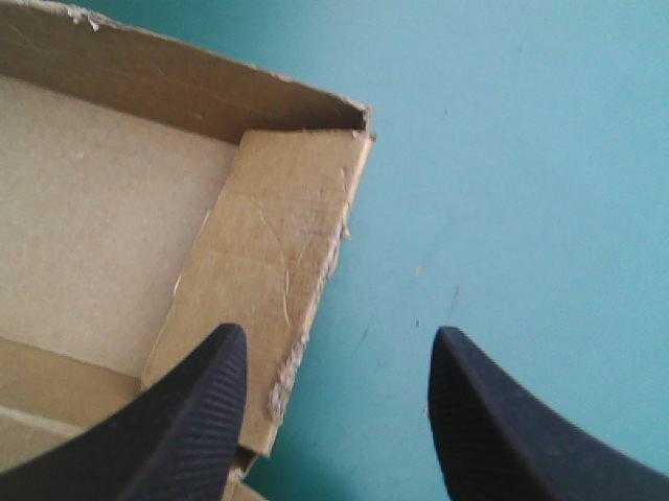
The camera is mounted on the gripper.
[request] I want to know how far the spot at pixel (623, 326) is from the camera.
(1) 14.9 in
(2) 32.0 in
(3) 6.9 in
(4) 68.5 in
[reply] 1
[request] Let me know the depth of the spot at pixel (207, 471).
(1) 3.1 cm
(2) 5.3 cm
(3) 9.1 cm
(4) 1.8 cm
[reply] 3
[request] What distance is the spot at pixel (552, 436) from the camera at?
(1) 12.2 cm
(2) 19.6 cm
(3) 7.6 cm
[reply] 3
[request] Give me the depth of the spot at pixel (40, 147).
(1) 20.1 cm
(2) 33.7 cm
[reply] 2
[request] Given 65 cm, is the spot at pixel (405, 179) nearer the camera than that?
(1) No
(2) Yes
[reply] 2
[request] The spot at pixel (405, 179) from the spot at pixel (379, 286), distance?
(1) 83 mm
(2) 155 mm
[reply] 1
